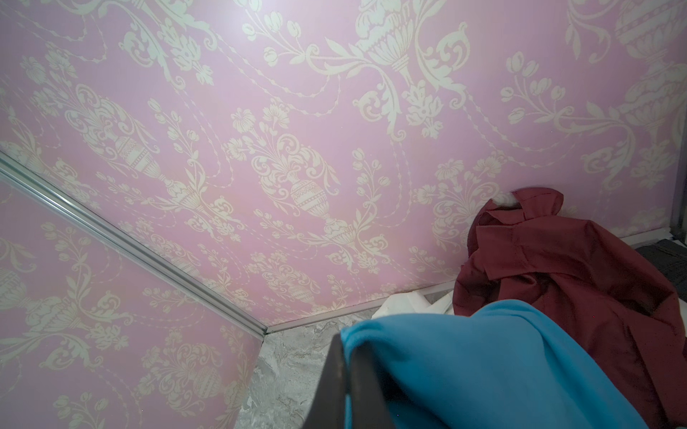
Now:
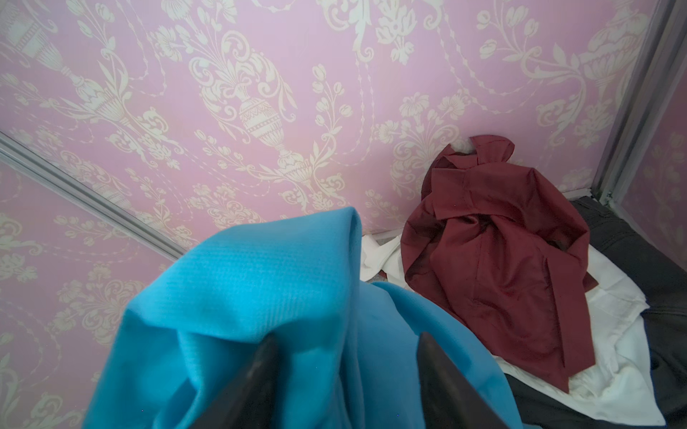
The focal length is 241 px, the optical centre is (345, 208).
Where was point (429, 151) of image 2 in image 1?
[471, 207]
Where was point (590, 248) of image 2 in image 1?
[681, 303]
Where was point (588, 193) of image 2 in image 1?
[668, 235]
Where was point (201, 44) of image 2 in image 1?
[261, 146]
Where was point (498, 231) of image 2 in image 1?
[562, 291]
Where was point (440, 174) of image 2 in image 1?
[485, 232]
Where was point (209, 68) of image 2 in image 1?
[266, 162]
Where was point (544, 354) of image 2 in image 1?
out of view
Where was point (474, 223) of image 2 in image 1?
[533, 283]
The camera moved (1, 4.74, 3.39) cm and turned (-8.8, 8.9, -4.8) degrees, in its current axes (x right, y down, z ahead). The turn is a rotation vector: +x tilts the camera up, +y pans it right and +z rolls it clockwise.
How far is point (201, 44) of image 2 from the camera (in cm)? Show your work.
In image 1: (261, 146)
Lens distortion: small, but non-square pixels can throw off triangulation
Depth ≈ 38.6 cm
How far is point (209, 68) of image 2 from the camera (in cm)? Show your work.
In image 1: (266, 162)
Lens distortion: small, but non-square pixels can throw off triangulation
Depth ≈ 41.2 cm
